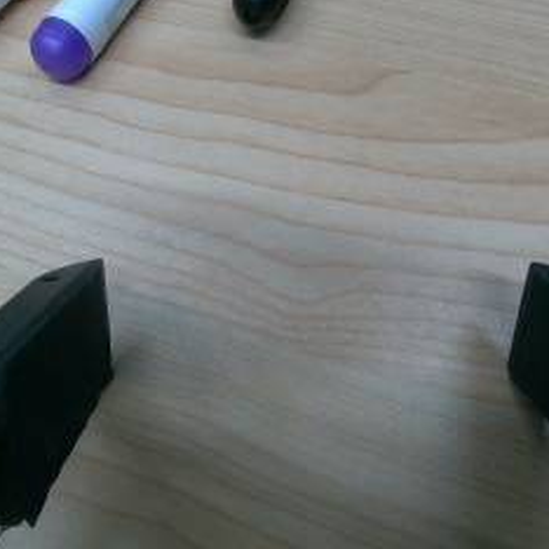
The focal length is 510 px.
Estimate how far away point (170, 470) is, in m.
0.093
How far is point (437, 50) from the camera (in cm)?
14.4
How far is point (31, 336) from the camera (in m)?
0.065
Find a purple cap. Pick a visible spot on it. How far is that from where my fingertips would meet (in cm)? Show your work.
Where the fingertips would meet: pixel (299, 296), depth ≈ 11.2 cm
Purple cap: pixel (57, 45), depth ≈ 12.9 cm
Forward = object depth − fingertip depth = 12.9 − 11.2 = 1.7 cm
Right of the fingertips ≈ -6.0 cm
Down from the fingertips ≈ -6.3 cm
Total distance = √(forward² + right² + down²) = √(1.7² + (-6.0)² + (-6.3)²) = 8.9 cm
